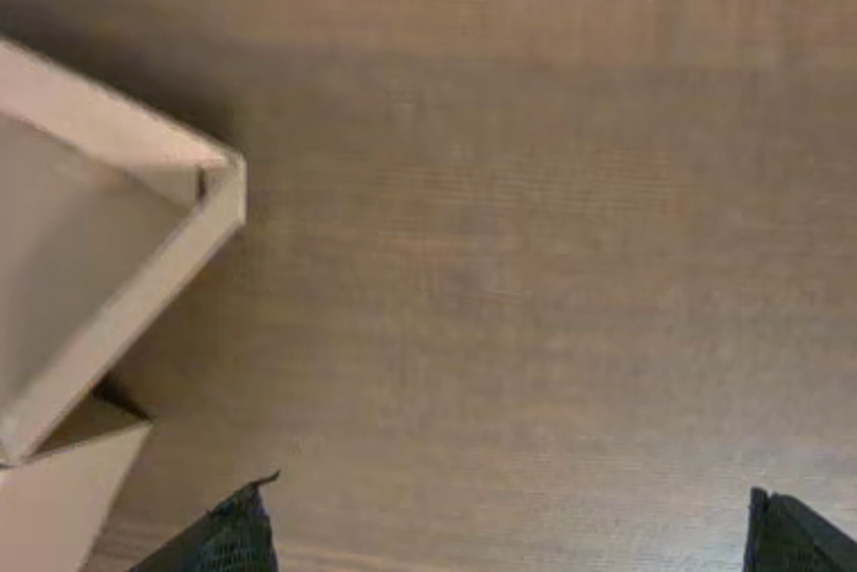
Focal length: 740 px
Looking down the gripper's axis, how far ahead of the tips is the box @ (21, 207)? 22.2 cm.
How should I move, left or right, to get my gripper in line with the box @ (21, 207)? That's left.
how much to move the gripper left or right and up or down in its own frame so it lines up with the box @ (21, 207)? Shift 21.5 cm left and 3.9 cm down.
